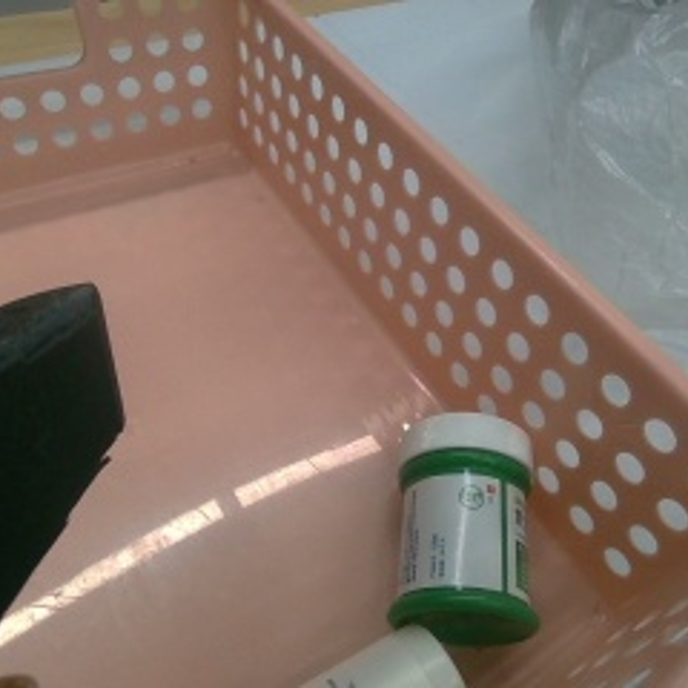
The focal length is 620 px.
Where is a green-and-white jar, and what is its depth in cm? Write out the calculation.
Position in the image: (465, 523)
Edge pixels: (462, 414), (462, 646)
Span in the image = 646 - 414 = 232 px
True span: about 6.2 cm
Depth = focal length * true span / span in the image = 620 * 6.2 / 232 = 16.6 cm
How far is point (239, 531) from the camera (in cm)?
19.0
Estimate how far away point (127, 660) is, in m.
0.17
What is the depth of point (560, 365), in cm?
17.0
